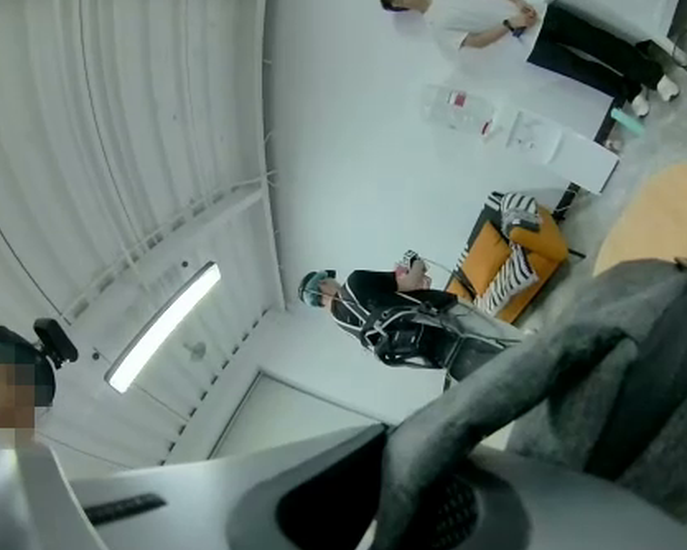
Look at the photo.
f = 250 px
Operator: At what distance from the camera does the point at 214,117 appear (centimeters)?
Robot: roughly 178.4 centimeters
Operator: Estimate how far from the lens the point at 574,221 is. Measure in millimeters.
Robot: roughly 1288 millimeters
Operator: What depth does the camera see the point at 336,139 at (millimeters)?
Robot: roughly 1988 millimeters
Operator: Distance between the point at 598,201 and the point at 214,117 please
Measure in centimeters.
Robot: roughly 278.6 centimeters
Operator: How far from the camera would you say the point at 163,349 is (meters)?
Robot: roughly 1.977 meters
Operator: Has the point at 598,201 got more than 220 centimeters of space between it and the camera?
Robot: nope
